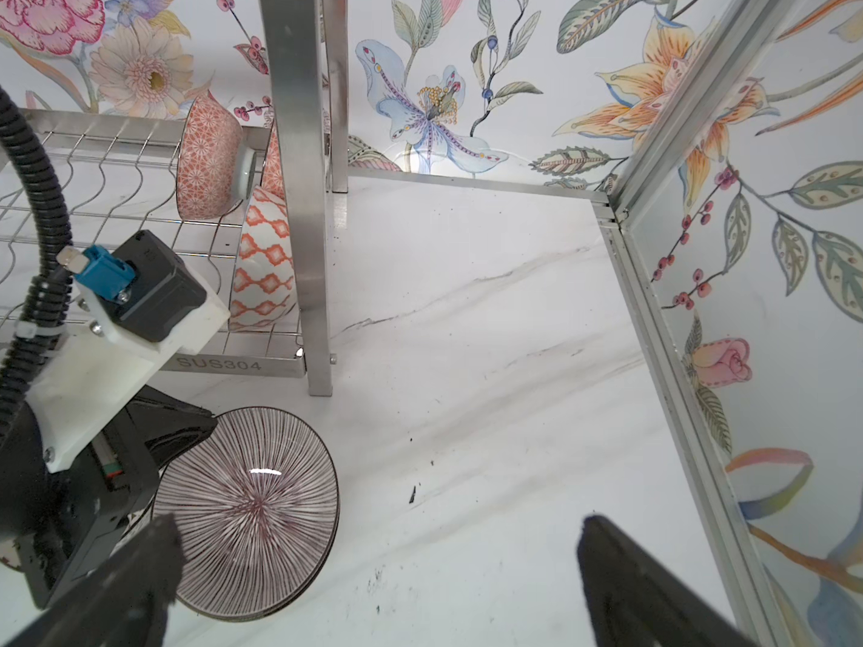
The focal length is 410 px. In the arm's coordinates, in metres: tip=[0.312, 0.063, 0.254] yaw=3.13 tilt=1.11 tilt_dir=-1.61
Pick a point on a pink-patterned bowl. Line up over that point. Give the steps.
Pink-patterned bowl: at (264, 296)
Spot straight below the gripper: (352, 600)
Error right in the image ≈ -0.073 m
Error up in the image ≈ 0.172 m
Image right, in the arm's axes = (cos(yaw), sin(yaw)) = (cos(3.13), sin(3.13)) = (-1.000, 0.012)
Image up, in the arm's axes = (-sin(yaw), cos(yaw)) = (-0.012, -1.000)
Move = error right * image right + error up * image up = -0.073 * (-1.000, 0.012) + 0.172 * (-0.012, -1.000) = (0.071, -0.173) m
Target = tip + move = (0.312, 0.063) + (0.071, -0.173) = (0.383, -0.110) m
Distance to move = sqrt(0.071^2 + (-0.173)^2) = 0.187 m
Lined up before moving (within 0.02 m)? 0.187 >= 0.02, so no
